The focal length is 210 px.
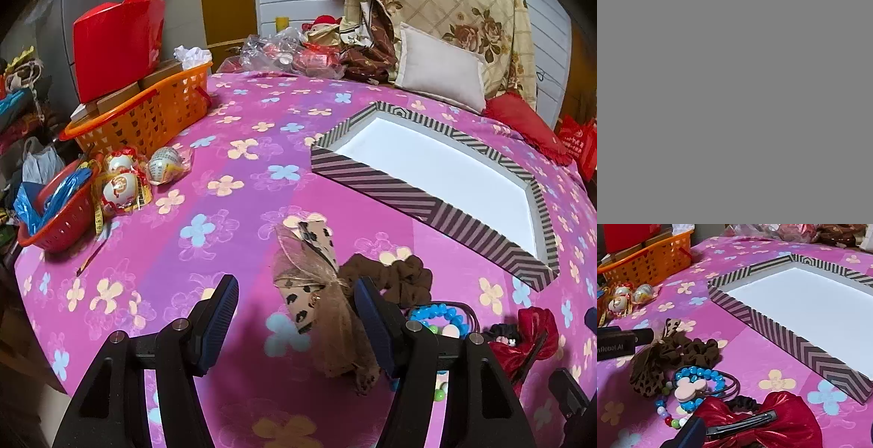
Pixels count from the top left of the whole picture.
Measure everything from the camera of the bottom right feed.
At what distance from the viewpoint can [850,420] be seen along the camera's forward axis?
0.156 meters

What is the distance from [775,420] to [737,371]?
0.107m

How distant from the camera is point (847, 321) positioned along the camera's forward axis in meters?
0.271

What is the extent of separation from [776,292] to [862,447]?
30.4 cm

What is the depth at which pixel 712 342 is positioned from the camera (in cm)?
26.2

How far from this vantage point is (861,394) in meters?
0.158

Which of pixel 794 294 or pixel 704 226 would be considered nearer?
pixel 794 294

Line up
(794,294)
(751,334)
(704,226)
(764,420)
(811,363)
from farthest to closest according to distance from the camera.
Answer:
(704,226) > (794,294) > (751,334) > (811,363) > (764,420)

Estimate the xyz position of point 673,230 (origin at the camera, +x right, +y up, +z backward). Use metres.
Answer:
(-0.212, 0.336, -0.590)

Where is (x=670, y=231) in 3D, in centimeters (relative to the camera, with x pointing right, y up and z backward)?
(-21.7, 32.6, -57.9)

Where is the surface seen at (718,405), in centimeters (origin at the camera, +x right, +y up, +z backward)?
(-1.5, -5.5, -16.1)

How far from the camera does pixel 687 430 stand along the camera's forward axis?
0.306 ft

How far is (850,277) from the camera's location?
0.348 m

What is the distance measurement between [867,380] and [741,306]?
0.633 ft

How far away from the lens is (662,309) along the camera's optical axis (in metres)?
0.427

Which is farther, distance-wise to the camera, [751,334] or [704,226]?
[704,226]

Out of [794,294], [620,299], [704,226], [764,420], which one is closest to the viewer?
[764,420]

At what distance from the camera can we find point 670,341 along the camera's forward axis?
0.881ft

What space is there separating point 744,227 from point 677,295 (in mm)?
603

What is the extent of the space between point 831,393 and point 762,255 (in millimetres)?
541

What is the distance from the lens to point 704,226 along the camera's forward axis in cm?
160.2

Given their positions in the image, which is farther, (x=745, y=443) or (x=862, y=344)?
(x=862, y=344)

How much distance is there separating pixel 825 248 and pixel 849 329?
19.74 inches
